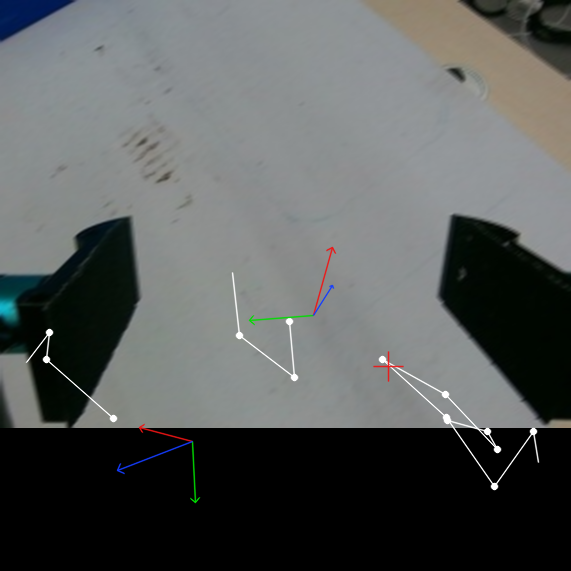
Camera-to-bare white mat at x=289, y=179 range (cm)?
about 33.2 cm

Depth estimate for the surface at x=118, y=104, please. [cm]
about 36.6 cm

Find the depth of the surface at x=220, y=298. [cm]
about 29.7 cm

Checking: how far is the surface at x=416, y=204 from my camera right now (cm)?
about 32.1 cm

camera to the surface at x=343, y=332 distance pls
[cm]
about 28.7 cm

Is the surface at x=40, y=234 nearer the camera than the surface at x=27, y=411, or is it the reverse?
the surface at x=27, y=411

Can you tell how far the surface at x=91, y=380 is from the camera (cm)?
about 7.3 cm

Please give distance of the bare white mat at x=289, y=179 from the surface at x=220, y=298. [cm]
about 11.5 cm

